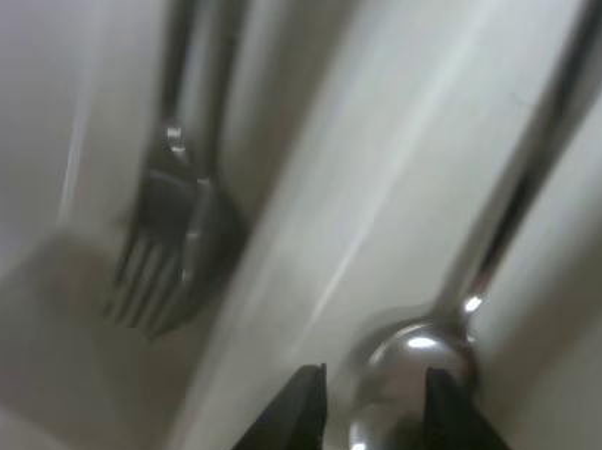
from the fingertips, is the thin metal utensil at pixel <430, 343> under 10 cm away
Write 1 for yes and 0 for no. -> 1
